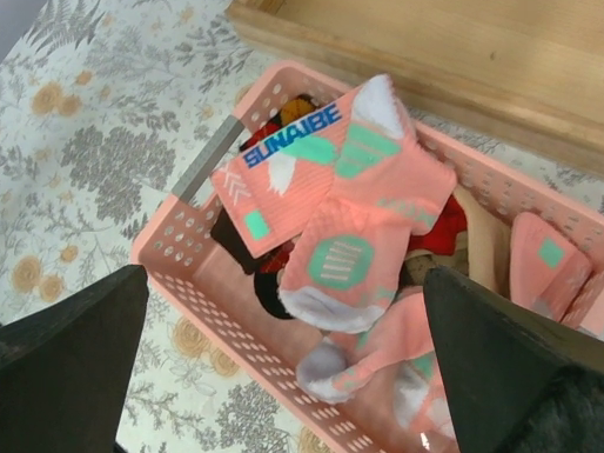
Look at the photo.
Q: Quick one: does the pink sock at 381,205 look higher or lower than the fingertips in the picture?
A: higher
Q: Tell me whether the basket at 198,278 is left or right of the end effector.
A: left
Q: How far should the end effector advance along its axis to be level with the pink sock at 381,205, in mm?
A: 175 mm
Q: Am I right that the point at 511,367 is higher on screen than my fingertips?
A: no
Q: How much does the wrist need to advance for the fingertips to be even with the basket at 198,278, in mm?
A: 170 mm
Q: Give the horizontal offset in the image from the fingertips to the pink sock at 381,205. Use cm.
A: right: 7.2 cm
